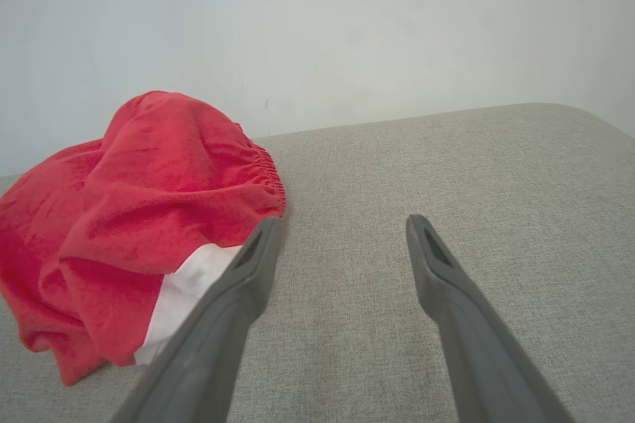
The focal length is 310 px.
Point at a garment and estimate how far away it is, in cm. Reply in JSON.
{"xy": [122, 223], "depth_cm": 15.7}
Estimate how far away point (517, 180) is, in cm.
27.6
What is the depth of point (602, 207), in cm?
24.1
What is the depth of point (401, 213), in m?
0.26
